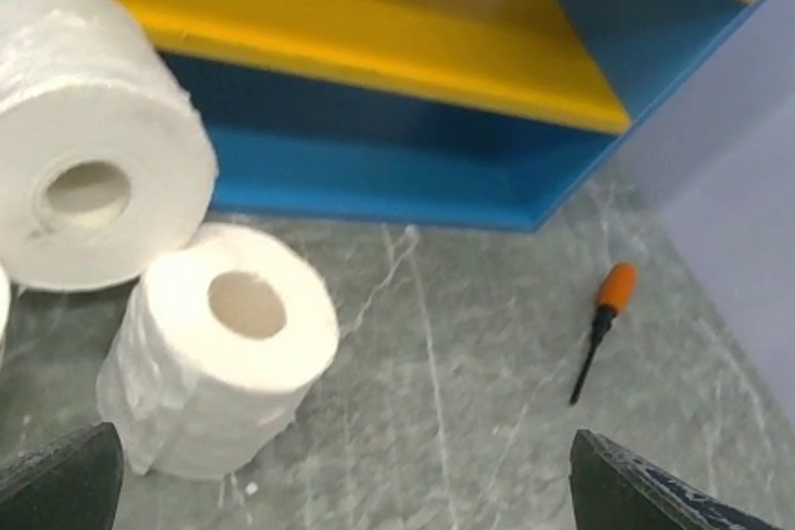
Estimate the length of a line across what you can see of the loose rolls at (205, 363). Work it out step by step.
True size: about 14.5 cm
Edges: (134, 470), (285, 246)
Apparent size = sqrt((285 - 134)^2 + (470 - 246)^2) = 270 px
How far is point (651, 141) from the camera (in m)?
0.90
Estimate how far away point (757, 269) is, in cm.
82.2
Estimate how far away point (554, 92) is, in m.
0.59
